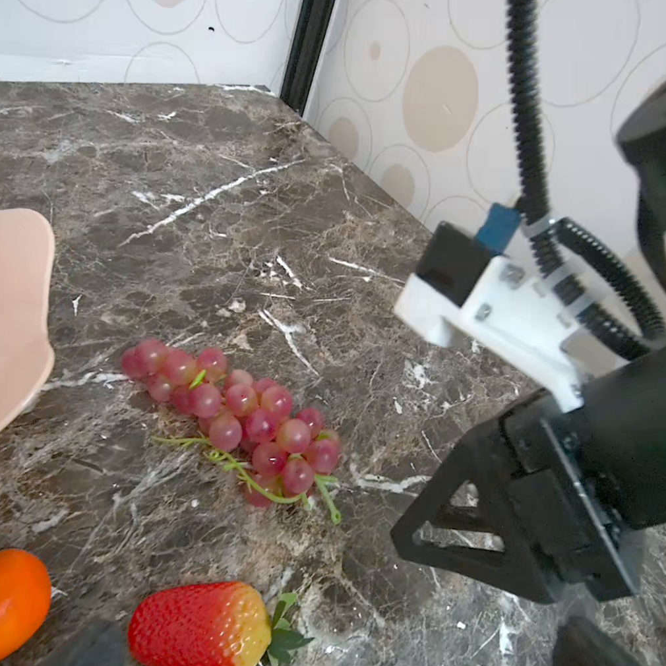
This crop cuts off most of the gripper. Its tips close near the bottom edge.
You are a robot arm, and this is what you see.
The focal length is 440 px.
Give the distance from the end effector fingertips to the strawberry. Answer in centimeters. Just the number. 11.9
